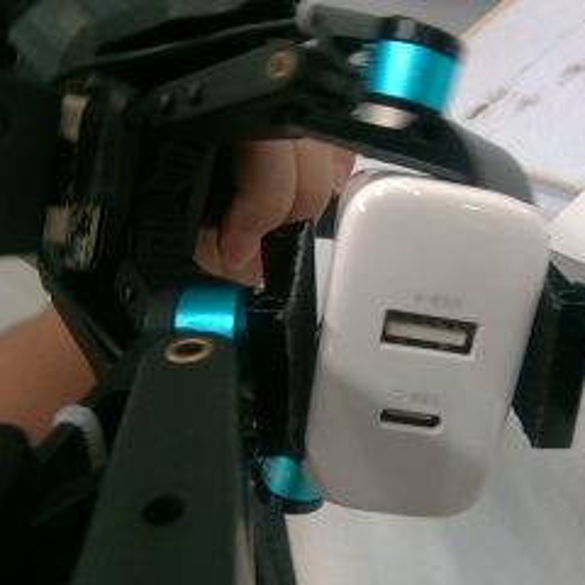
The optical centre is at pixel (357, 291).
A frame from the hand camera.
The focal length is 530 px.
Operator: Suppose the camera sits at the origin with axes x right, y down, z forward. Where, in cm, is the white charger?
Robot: (1.5, -0.4, 9.5)
